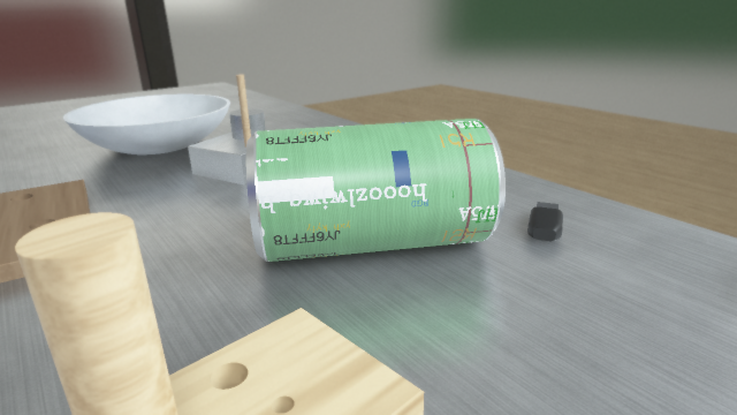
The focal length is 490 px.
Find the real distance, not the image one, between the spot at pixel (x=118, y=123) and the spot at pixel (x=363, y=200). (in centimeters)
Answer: 36.9 centimetres
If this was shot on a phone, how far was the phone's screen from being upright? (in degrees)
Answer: 23 deg
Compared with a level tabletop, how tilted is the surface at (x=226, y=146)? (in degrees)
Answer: 2 deg
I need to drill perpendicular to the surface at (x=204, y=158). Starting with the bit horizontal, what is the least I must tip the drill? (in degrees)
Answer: 0 deg
